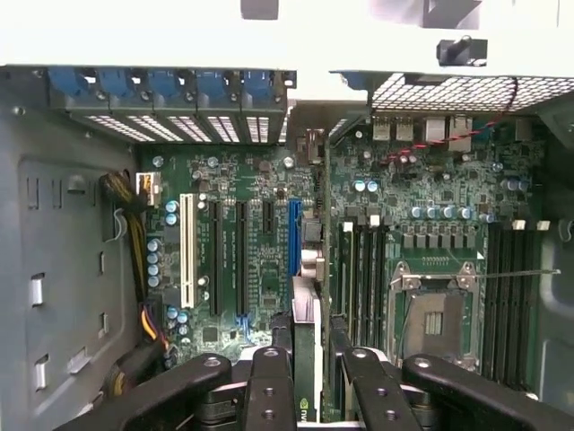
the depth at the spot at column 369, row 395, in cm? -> 8.2
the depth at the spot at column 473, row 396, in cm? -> 8.4
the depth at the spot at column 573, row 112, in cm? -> 21.0
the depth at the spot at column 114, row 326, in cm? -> 23.5
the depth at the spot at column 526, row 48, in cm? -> 12.9
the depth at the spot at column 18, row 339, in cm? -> 14.3
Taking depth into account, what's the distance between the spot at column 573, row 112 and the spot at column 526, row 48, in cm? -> 11.6
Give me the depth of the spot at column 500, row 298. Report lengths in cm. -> 28.9
